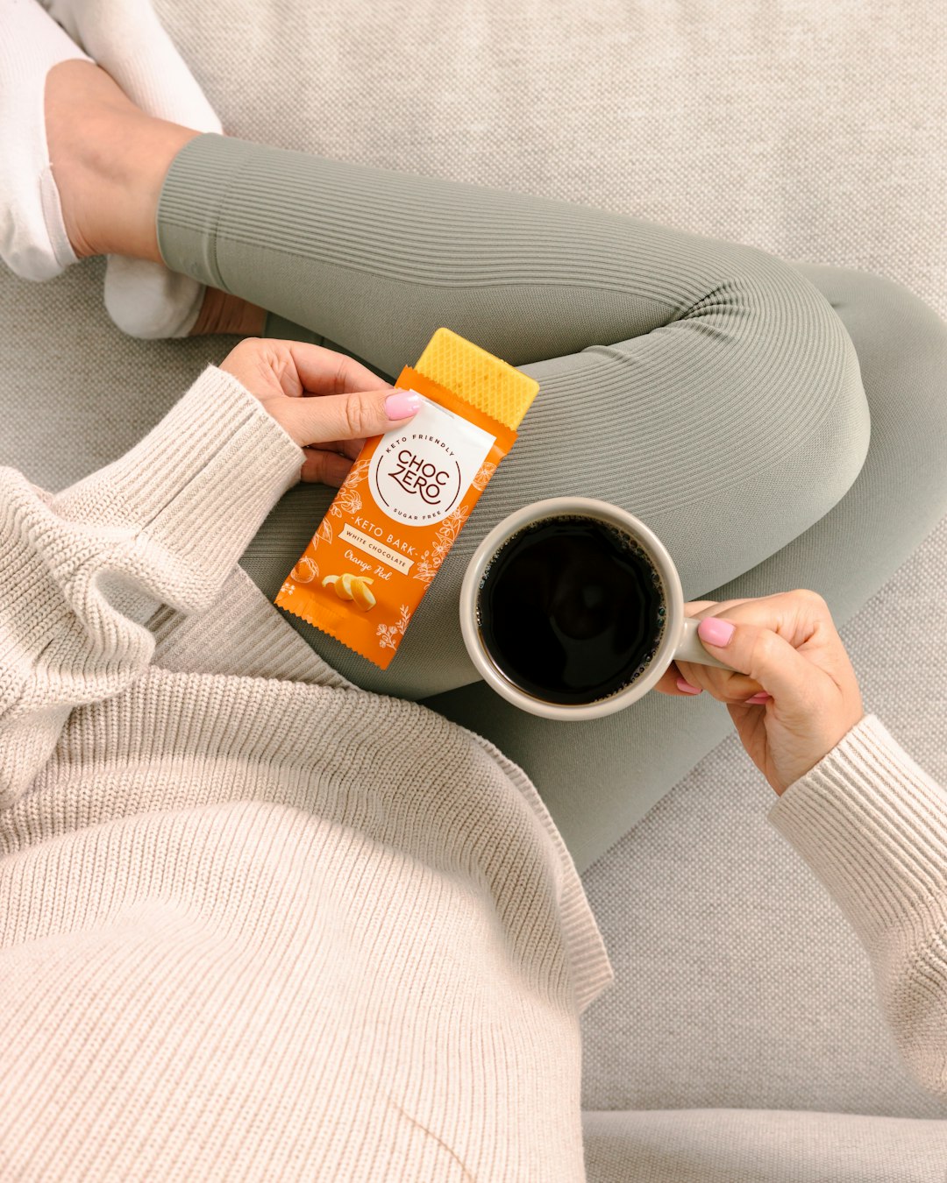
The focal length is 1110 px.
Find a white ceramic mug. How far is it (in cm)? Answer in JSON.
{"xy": [672, 601], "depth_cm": 40.7}
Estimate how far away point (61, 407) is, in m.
0.67
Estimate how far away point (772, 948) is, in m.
0.65
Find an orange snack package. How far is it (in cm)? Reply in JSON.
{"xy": [409, 499], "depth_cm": 47.7}
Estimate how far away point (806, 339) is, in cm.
52.4
